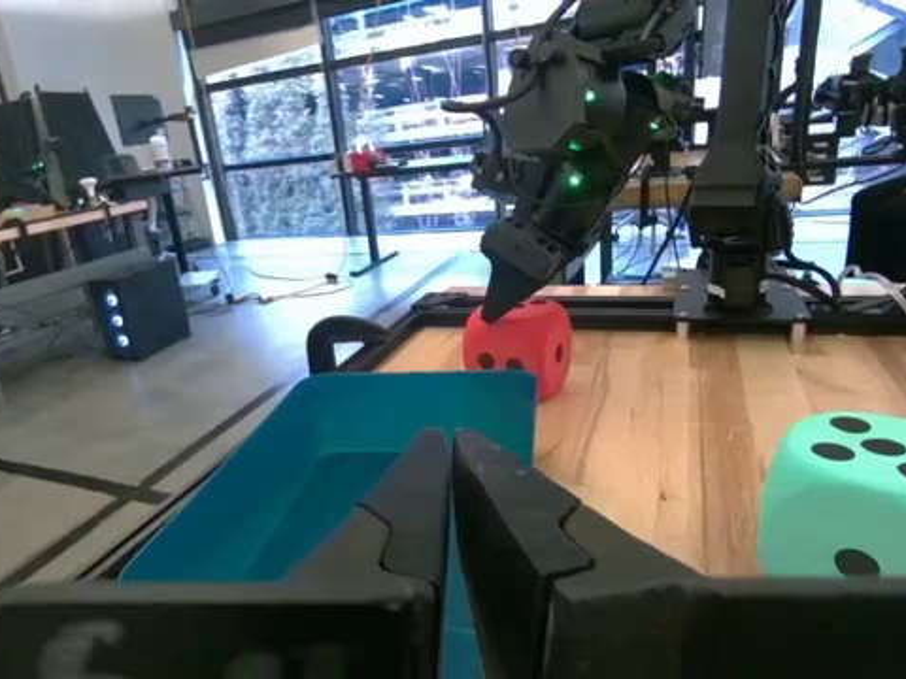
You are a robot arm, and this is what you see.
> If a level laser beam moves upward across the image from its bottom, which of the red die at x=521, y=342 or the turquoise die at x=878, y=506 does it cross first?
The turquoise die
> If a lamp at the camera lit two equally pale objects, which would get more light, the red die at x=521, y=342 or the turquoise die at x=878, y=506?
The turquoise die
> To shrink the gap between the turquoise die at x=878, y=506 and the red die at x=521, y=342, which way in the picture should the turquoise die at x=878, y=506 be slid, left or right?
Left
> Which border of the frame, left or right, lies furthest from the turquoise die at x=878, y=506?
Left
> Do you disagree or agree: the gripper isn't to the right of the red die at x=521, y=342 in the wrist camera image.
Agree
